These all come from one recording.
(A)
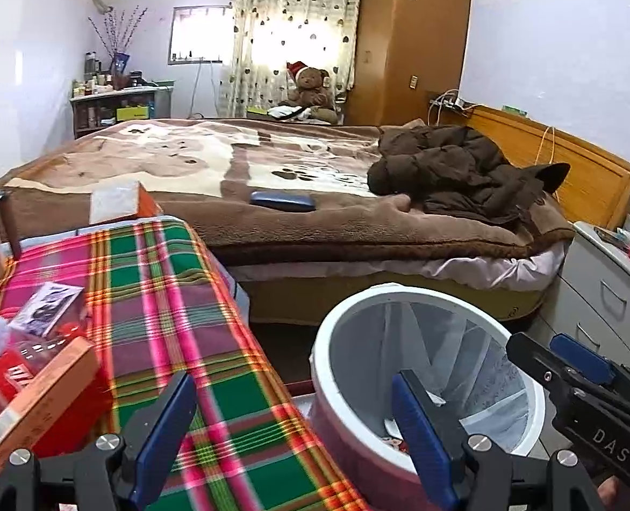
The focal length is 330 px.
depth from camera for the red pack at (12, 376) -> 0.130 m
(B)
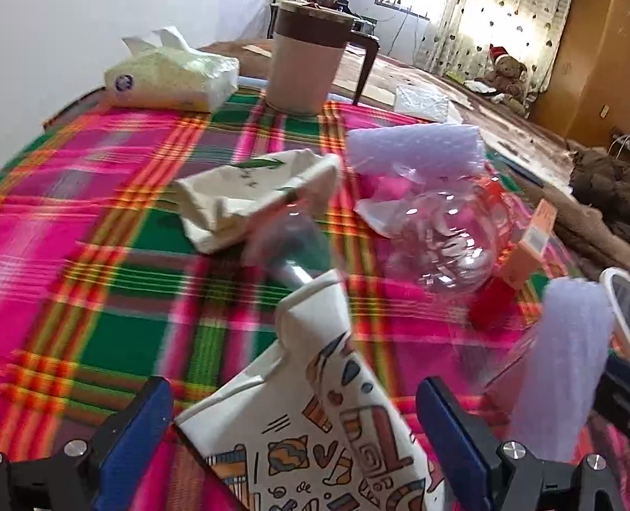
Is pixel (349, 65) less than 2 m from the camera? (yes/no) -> yes
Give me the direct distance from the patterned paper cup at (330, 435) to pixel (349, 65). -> 1.212 m
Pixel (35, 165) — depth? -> 0.193 m
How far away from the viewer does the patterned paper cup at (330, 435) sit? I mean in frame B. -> 0.092 m
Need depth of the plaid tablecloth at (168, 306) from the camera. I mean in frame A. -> 0.290 m
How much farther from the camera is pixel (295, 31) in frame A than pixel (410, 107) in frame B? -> 1.683 m
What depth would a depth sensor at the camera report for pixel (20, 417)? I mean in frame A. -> 0.108 m
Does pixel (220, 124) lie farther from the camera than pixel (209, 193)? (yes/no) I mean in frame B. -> yes
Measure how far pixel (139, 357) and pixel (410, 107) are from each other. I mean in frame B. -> 0.515 m
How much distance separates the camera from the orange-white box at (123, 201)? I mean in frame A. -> 0.439 m
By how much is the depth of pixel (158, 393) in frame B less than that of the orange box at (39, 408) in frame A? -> 0.034 m
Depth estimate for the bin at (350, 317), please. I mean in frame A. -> 0.335 m
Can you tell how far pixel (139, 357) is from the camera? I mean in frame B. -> 0.117 m
